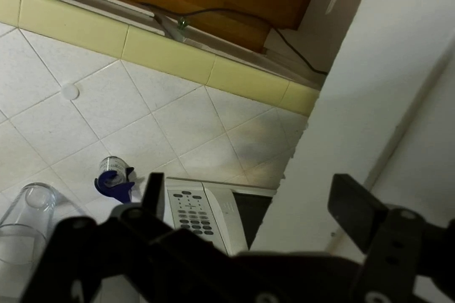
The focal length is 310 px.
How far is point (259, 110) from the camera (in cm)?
59.6
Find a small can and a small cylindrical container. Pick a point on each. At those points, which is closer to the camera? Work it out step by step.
Small can: at (113, 163), depth: about 57.0 cm
Small cylindrical container: at (17, 237), depth: about 49.9 cm
Comparison: 49.9 < 57.0
Answer: small cylindrical container
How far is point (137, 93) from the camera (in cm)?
53.9
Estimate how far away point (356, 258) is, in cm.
18.5
